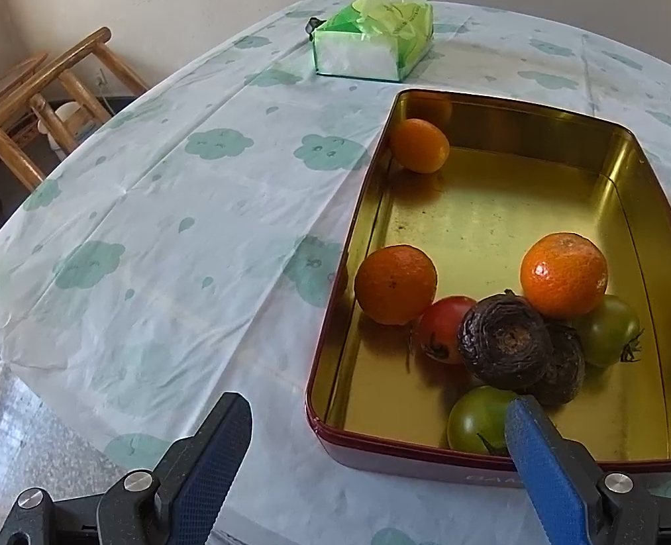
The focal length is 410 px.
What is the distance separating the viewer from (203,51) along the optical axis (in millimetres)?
1240

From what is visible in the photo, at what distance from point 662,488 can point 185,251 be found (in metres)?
0.304

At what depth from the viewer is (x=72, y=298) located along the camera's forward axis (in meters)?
0.239

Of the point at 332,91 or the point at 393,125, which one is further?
the point at 332,91

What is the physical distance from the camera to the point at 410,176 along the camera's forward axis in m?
0.270

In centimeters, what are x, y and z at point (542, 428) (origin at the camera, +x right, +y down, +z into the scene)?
(5.1, 3.9, 8.7)

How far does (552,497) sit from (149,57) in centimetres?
177.4

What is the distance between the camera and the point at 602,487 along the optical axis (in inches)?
2.44

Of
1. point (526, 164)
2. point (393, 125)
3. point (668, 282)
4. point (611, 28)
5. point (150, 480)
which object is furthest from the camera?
point (611, 28)

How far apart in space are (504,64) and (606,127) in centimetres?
21.0

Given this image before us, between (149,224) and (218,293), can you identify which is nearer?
(218,293)

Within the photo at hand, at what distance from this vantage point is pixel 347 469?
16.2cm

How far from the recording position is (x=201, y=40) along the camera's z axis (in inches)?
47.71

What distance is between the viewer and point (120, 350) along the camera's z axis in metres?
0.211

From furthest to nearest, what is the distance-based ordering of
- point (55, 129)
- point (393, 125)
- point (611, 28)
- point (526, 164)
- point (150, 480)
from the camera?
point (611, 28) → point (55, 129) → point (526, 164) → point (393, 125) → point (150, 480)

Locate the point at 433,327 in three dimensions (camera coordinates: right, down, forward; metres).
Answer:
(0.043, 0.024, 0.176)

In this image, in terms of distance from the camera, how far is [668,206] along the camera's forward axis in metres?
0.172

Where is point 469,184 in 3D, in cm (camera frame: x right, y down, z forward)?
(9.0, -6.1, 26.2)

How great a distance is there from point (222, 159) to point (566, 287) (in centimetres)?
26.4

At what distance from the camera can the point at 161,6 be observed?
1154 mm

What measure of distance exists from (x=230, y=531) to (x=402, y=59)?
1.278ft

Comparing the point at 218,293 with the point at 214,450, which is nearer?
the point at 214,450

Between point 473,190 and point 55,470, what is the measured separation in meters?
1.079
